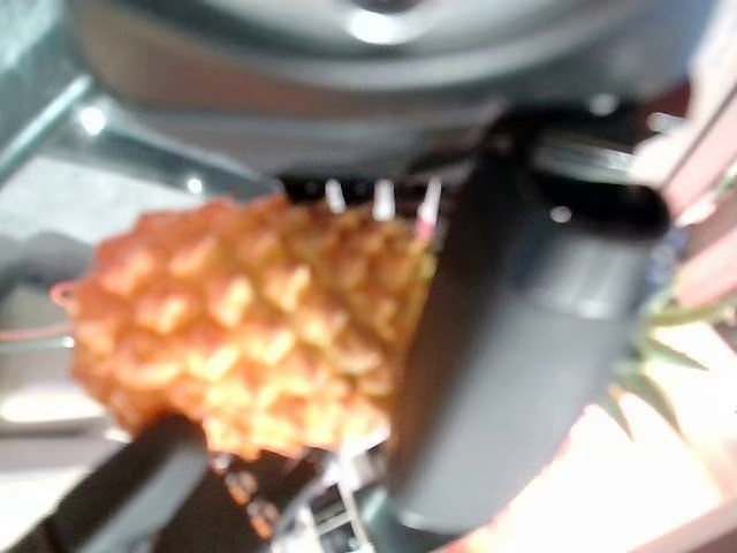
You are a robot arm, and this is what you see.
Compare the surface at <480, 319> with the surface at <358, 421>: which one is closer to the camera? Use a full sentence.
From the camera's viewpoint, the closer of the surface at <480, 319> and the surface at <358, 421> is the surface at <480, 319>.
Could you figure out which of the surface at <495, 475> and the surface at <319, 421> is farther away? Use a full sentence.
Comparing the surface at <495, 475> with the surface at <319, 421>, the object at greater depth is the surface at <319, 421>.
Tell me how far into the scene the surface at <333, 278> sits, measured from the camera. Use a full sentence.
From the lens, the surface at <333, 278> is about 10.6 cm away.
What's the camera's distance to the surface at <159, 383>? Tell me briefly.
The surface at <159, 383> sits 10.0 cm from the camera.
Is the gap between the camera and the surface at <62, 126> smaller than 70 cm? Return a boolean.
True
